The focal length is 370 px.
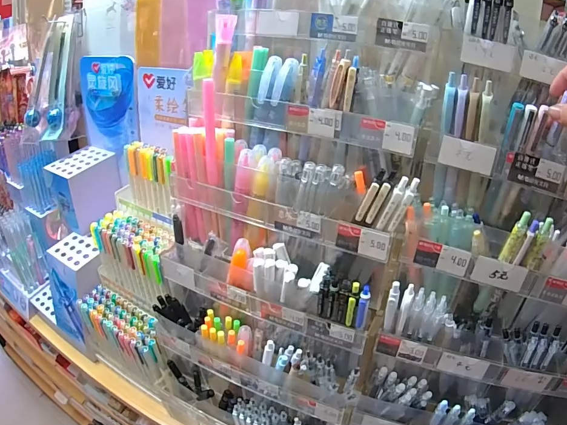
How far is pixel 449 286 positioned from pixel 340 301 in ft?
0.386

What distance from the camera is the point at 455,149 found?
12.74 inches

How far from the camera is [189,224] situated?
19.56 inches

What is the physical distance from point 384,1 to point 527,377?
1.457 ft

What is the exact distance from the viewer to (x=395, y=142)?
1.152 ft

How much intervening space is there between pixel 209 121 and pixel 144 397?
0.529 meters

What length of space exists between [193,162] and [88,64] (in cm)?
44.1

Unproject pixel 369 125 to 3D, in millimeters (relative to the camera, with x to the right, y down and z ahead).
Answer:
(84, -87, 354)

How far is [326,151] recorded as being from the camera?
0.405m

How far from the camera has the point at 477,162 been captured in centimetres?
31.9

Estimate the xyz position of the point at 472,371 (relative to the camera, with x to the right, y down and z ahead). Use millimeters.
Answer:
(196, 174, 338)

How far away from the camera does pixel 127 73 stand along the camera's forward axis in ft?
1.993

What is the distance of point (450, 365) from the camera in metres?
0.347

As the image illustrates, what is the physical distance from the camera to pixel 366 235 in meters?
0.363

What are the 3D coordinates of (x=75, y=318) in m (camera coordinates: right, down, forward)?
(-0.422, 0.207, 0.637)

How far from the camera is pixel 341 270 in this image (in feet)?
1.350
